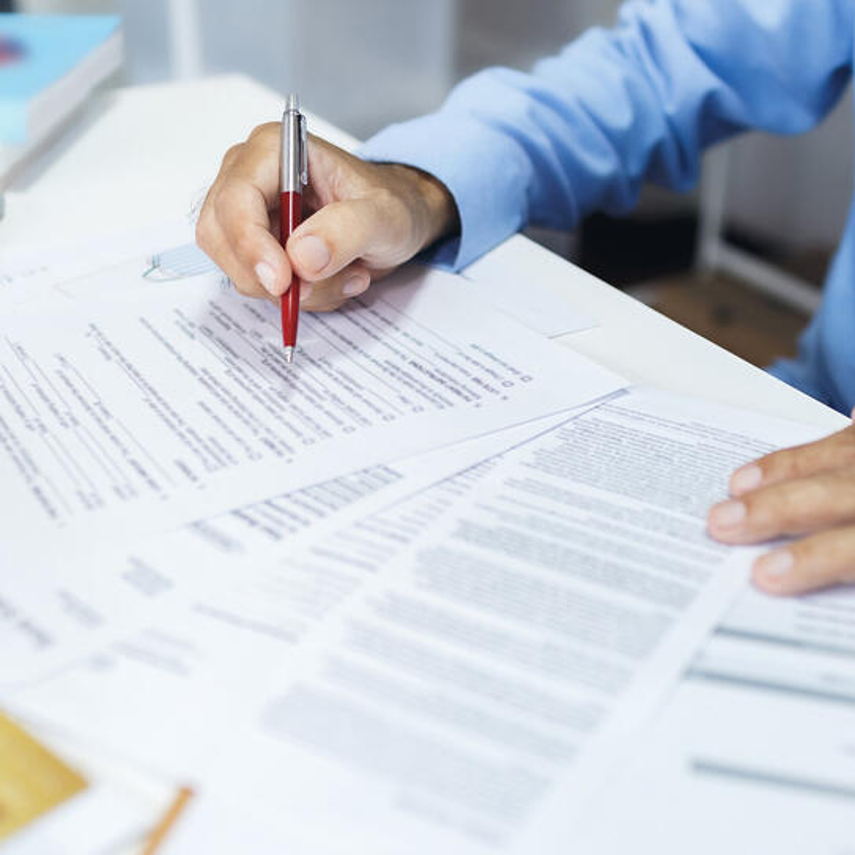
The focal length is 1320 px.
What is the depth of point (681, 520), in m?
0.412
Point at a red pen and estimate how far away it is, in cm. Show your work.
Pixel: (288, 207)
Edges: (288, 361), (293, 95)
Size in pixels = sqrt((293 - 288)**2 + (361 - 95)**2) = 266 px
Actual size ~ 10.5 cm
Distance from the camera = focal length * actual size / size in pixels = 1320 * 10.5 / 266 = 52.1 cm
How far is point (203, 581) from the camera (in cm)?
38.0
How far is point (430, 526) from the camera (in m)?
0.406
